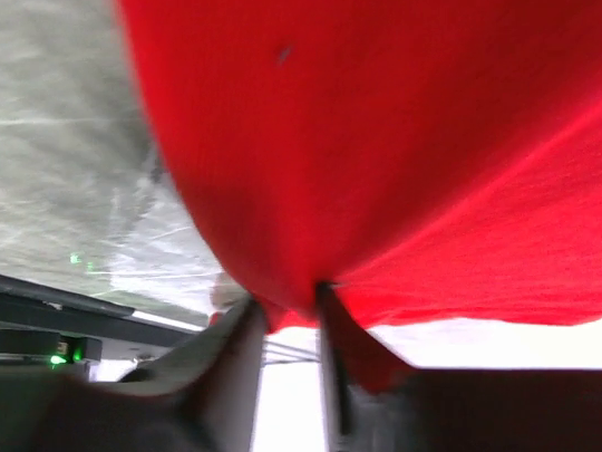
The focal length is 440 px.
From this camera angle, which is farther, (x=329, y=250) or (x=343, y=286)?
(x=343, y=286)

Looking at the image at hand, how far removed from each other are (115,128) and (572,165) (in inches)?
2.99

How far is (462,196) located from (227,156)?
44 millimetres

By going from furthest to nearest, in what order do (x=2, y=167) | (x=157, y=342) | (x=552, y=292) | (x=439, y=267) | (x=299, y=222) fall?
1. (x=157, y=342)
2. (x=552, y=292)
3. (x=439, y=267)
4. (x=299, y=222)
5. (x=2, y=167)

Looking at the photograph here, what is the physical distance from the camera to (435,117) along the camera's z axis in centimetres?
6.2

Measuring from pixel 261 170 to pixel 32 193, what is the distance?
0.140ft

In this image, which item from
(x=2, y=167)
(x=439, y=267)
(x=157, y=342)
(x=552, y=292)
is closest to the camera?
(x=2, y=167)

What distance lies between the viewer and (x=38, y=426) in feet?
0.10

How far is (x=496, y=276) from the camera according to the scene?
5.37 inches

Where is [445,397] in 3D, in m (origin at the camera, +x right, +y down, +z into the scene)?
(0.011, 0.013, 0.032)

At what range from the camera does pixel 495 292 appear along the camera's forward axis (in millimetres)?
155

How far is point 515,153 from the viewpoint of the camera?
69 mm

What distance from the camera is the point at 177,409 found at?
52 mm

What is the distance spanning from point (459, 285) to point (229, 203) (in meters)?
0.09

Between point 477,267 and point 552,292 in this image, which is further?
point 552,292

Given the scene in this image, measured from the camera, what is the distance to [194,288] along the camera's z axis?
0.15 m

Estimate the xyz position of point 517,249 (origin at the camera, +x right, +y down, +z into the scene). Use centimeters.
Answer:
(5.8, 0.6, 11.5)

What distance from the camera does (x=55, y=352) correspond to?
16.2cm

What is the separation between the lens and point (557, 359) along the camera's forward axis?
0.34 meters

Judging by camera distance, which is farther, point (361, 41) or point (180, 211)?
point (180, 211)

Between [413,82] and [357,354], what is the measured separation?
0.05m

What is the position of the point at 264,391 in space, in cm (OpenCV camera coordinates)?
(-3.7, 16.7, 43.8)

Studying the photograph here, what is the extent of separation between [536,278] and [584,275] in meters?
0.01
